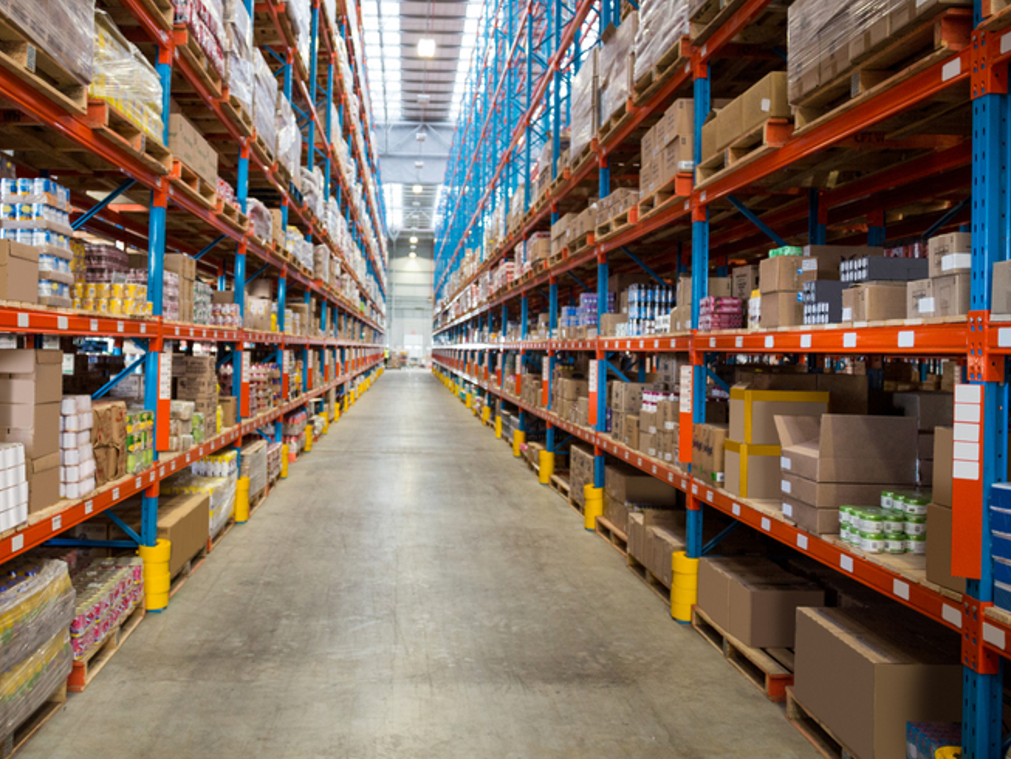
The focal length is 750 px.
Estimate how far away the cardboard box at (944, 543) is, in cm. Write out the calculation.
Edge pixels: (932, 502), (948, 588)
Real span: about 32.1 cm
Apparent span = sqrt((948 - 932)^2 + (588 - 502)^2) = 87 px
Distance from the camera = focal length * real span / apparent span = 750 * 32.1 / 87 = 276.7 cm
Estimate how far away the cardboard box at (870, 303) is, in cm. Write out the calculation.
Edge pixels: (842, 302), (906, 300)
Real span: about 27.2 cm
Apparent span = sqrt((906 - 842)^2 + (302 - 300)^2) = 64 px
Distance from the camera = focal length * real span / apparent span = 750 * 27.2 / 64 = 318.8 cm
